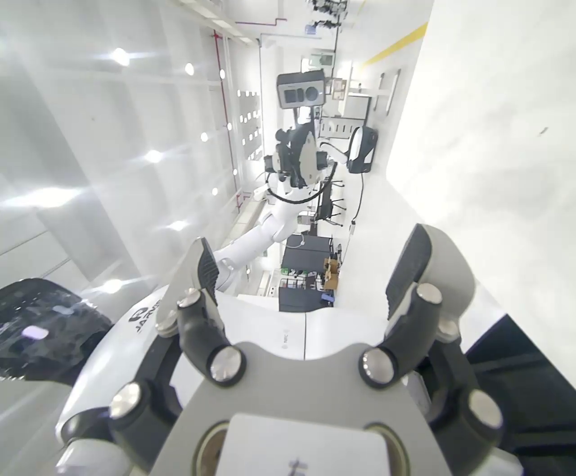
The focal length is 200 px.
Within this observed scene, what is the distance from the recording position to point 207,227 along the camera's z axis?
20.335ft

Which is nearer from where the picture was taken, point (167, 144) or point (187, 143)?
point (167, 144)

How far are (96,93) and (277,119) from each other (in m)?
4.294

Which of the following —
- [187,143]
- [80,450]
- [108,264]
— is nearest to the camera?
[80,450]

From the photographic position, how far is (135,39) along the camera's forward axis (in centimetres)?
394.0

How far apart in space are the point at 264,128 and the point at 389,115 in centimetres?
514.0

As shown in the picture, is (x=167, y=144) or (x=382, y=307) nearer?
(x=382, y=307)

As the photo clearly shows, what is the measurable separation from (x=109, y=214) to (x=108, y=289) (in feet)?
4.927

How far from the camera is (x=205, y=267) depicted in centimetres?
10.0

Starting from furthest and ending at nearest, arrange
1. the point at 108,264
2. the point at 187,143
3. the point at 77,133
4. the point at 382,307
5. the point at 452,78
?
the point at 187,143 → the point at 108,264 → the point at 77,133 → the point at 382,307 → the point at 452,78

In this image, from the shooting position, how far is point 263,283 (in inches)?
240.01

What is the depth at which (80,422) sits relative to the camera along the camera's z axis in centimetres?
32.1

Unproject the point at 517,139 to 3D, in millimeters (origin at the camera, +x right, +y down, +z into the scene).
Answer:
(286, -111, 271)

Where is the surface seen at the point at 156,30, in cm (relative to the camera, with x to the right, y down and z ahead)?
(-319.5, -412.8, 431.9)

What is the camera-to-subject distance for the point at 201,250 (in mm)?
103

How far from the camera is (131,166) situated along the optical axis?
4083 mm

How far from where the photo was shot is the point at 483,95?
33.3cm

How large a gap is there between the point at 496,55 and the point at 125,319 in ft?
2.658

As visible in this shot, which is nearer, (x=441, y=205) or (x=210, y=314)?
(x=210, y=314)

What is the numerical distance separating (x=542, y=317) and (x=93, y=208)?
5333 millimetres

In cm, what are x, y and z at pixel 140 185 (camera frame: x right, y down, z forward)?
(-351.4, -77.7, 426.9)

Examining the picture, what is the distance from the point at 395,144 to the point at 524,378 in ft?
2.302

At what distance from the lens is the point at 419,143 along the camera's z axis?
0.519 meters
